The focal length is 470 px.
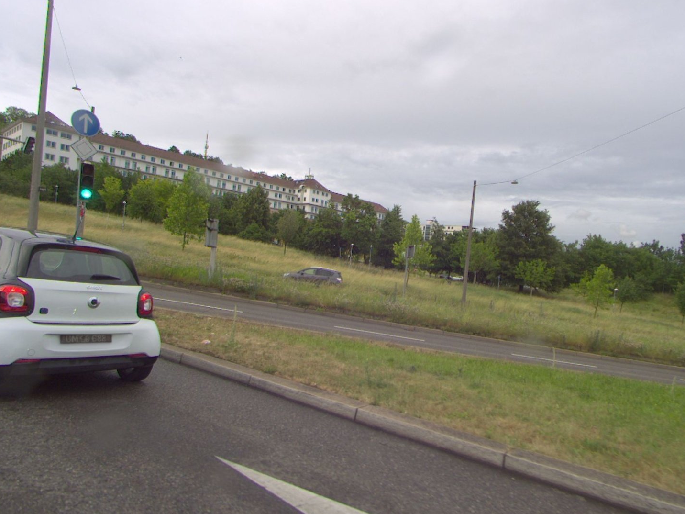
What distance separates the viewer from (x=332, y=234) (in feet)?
260

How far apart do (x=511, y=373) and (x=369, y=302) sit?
11.0 meters

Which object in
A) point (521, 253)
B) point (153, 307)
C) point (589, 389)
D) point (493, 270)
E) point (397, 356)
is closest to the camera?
point (153, 307)

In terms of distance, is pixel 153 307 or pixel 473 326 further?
pixel 473 326

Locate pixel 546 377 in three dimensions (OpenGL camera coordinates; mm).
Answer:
(4260, -2407, -9454)

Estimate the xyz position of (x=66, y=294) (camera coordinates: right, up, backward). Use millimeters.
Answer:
(-2570, -341, -4625)

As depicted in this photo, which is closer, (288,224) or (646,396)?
(646,396)

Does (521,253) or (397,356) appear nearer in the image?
(397,356)

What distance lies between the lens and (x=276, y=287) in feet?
65.5

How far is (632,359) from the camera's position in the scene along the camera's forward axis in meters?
19.0

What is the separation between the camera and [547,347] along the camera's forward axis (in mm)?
18826

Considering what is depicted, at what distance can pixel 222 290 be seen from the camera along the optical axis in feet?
64.4

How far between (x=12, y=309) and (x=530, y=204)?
77102 millimetres

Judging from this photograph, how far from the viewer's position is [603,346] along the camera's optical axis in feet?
63.8

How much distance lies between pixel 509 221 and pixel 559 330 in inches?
2299

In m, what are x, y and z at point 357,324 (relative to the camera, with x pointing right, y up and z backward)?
(0.56, -2.44, -17.68)

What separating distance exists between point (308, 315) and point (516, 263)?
60.6 meters

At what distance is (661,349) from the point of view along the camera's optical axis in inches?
776

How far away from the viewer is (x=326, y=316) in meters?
18.9

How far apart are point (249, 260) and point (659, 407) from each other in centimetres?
4405

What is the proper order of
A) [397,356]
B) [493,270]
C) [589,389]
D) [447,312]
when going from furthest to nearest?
[493,270], [447,312], [397,356], [589,389]

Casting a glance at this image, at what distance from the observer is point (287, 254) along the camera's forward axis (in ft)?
211

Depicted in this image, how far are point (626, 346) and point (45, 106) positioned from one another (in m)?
29.2
